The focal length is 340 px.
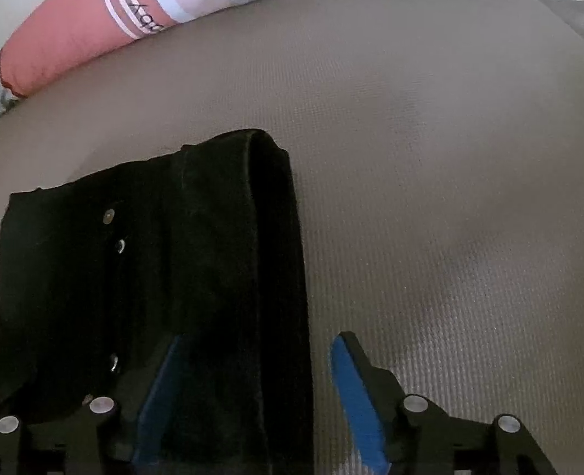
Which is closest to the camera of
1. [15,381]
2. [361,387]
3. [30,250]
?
[361,387]

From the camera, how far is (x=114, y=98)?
341mm

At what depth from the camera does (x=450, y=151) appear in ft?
0.666

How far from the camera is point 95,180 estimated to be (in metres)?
0.197

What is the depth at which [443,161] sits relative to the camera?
7.88 inches

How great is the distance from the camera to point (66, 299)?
0.170m

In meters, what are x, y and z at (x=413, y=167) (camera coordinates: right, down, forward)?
(0.077, -0.044, 0.203)

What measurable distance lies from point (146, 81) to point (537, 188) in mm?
393

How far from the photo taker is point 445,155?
0.202 metres

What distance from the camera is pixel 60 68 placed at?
42.6 cm

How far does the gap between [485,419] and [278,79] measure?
0.953 feet

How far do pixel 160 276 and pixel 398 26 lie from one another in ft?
1.087

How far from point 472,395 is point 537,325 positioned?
5.2 cm

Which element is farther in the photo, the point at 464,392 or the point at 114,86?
the point at 114,86

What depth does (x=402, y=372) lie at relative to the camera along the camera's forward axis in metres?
0.145

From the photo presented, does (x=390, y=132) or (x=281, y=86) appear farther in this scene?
(x=281, y=86)

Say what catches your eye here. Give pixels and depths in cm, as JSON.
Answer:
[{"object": "pants", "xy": [160, 291], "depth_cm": 15.2}, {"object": "bare bed", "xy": [478, 236], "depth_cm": 17.0}]

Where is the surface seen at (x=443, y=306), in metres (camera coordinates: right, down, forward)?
(0.077, 0.033, 0.156)
